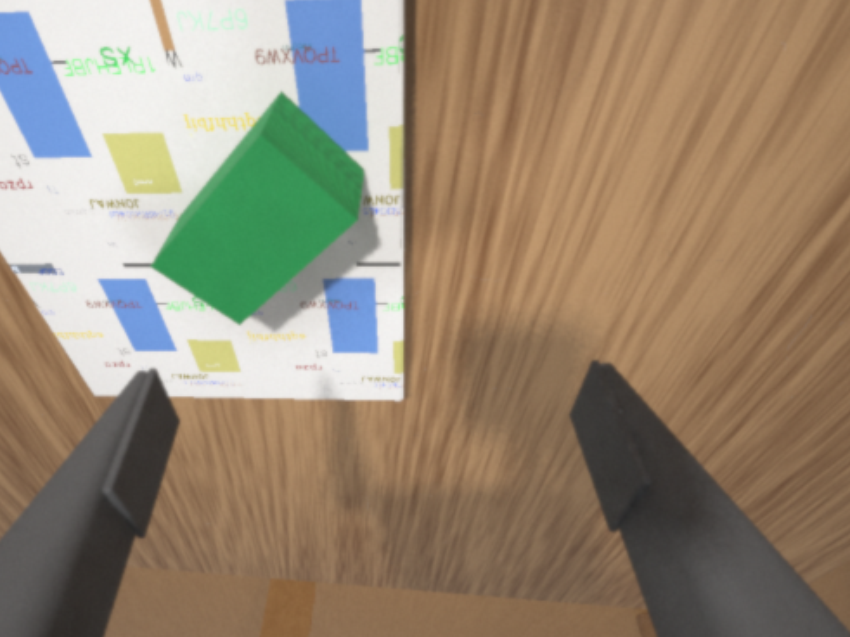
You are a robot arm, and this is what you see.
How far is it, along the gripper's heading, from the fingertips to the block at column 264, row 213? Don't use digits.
seven centimetres

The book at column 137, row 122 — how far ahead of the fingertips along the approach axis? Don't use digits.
eleven centimetres

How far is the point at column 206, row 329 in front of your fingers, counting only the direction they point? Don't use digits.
eleven centimetres

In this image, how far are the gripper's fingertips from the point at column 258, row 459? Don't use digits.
twenty-eight centimetres

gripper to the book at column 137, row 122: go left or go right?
left

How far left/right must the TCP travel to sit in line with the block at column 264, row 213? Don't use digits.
three centimetres left

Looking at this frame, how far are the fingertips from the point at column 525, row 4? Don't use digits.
fourteen centimetres

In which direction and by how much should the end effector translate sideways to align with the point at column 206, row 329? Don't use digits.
seven centimetres left

